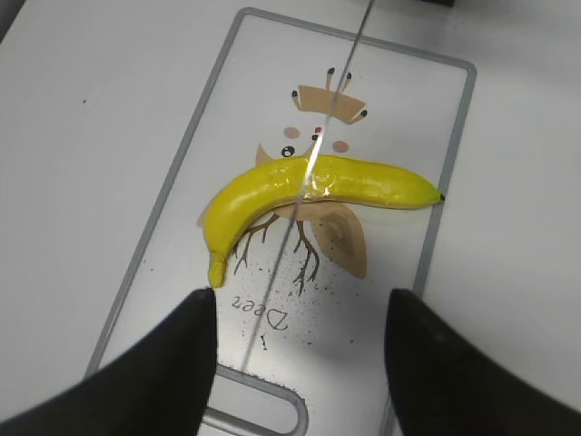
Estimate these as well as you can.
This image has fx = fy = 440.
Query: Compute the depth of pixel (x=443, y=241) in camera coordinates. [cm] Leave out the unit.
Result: 35.2
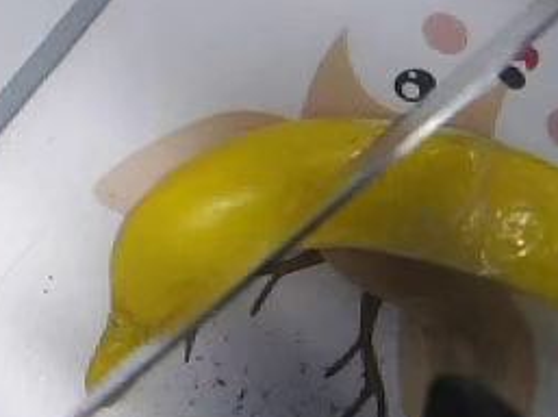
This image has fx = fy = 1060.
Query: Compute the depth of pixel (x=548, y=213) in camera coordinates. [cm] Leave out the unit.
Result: 27.6
